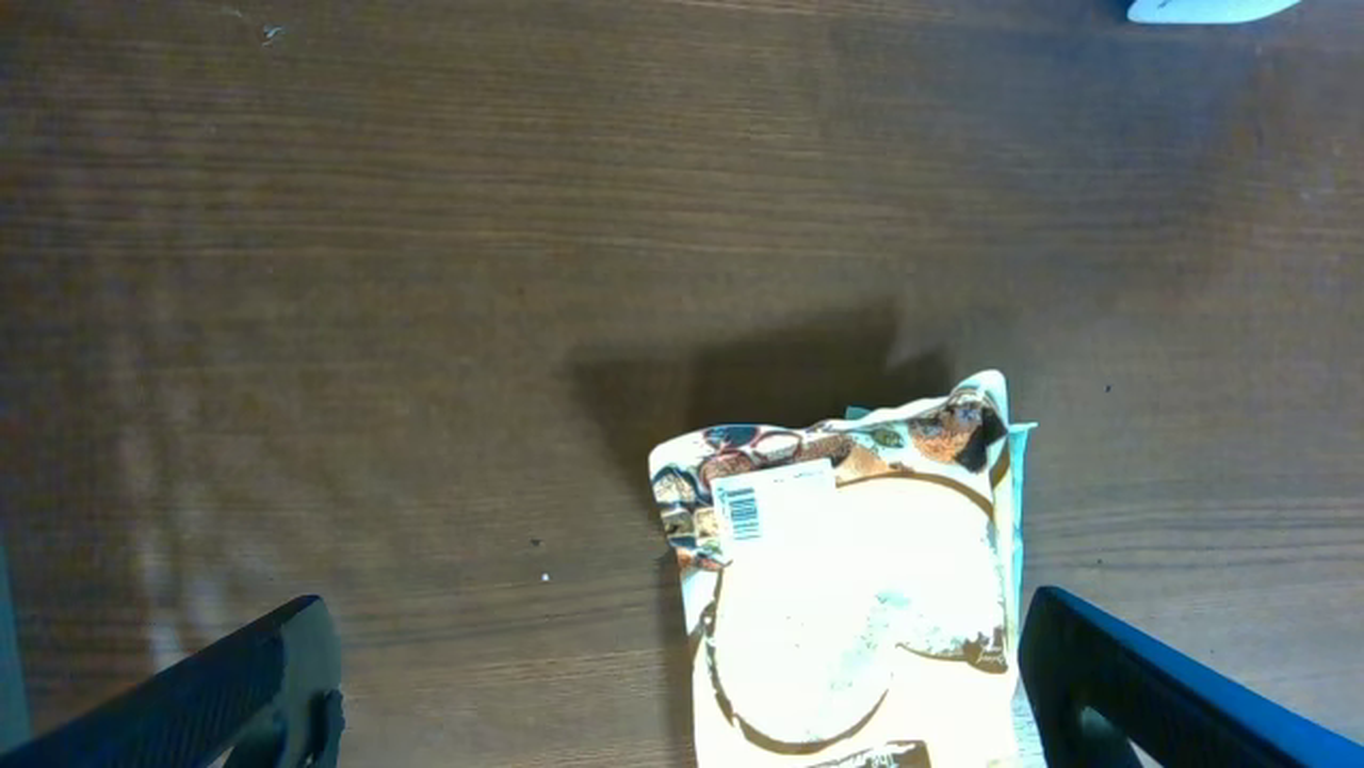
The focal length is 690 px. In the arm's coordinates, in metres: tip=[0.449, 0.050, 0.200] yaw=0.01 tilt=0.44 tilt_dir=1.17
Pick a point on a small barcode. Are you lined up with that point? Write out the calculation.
Small barcode: pixel (740, 500)
Where the gripper would land: (591, 439)
Offset right in the image: about 0.058 m
Offset up in the image: about -0.022 m
Image right, in the arm's axes = (cos(yaw), sin(yaw)) = (cos(0.01), sin(0.01)) = (1.000, 0.010)
Image up, in the arm's axes = (-sin(yaw), cos(yaw)) = (-0.010, 1.000)
Move = offset right * image right + offset up * image up = 0.058 * (1.000, 0.010) + (-0.022) * (-0.010, 1.000) = (0.058, -0.021) m
Target = tip + move = (0.449, 0.050) + (0.058, -0.021) = (0.507, 0.029) m
Distance to move = sqrt(0.058^2 + (-0.021)^2) = 0.062 m
Lined up (within 0.02 m)? 0.062 >= 0.02, so no
